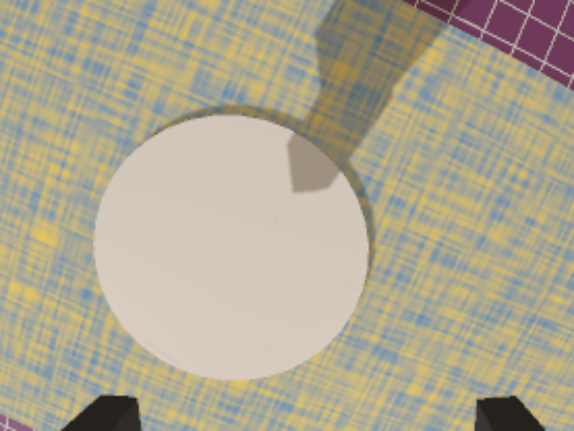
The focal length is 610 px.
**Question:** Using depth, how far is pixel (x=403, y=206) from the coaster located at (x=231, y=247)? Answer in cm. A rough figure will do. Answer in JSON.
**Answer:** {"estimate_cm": 6}

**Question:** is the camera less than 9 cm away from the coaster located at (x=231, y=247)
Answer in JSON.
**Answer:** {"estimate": false}

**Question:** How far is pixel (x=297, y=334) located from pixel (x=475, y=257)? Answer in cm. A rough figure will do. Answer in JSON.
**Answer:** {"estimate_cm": 7}

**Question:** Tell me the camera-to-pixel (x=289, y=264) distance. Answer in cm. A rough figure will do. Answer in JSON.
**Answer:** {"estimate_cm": 22}

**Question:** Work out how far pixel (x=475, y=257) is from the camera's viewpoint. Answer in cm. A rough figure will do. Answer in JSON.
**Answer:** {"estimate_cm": 22}

